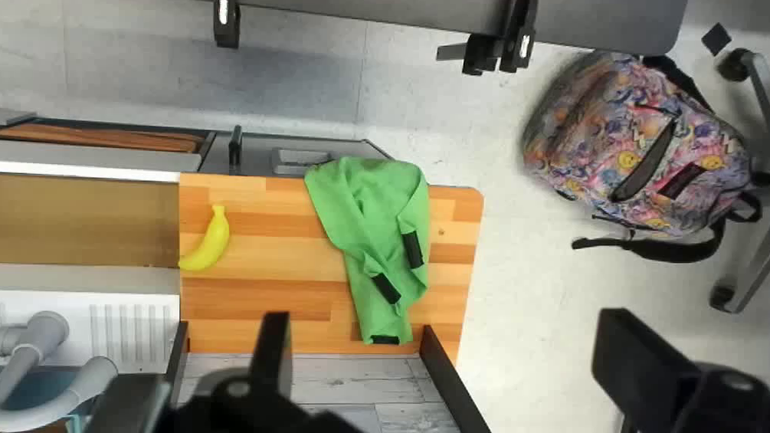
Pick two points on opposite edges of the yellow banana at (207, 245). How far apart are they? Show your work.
Real size ≈ 8.2 cm
Endpoints: (192, 271), (225, 216)
Size in pixels = sqrt((225 - 192)^2 + (271 - 216)^2) = 64 px
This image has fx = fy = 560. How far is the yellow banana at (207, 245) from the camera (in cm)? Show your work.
Depth = focal length * real size / size in pixels = 560 * 8.2 / 64 = 71.8 cm
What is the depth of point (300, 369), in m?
0.730
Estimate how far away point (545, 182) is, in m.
1.302
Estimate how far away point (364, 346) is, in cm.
77.3
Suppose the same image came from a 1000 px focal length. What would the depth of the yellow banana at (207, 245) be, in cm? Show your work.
Depth = focal length * real size / size in pixels = 1000 * 8.2 / 64 = 128.1 cm
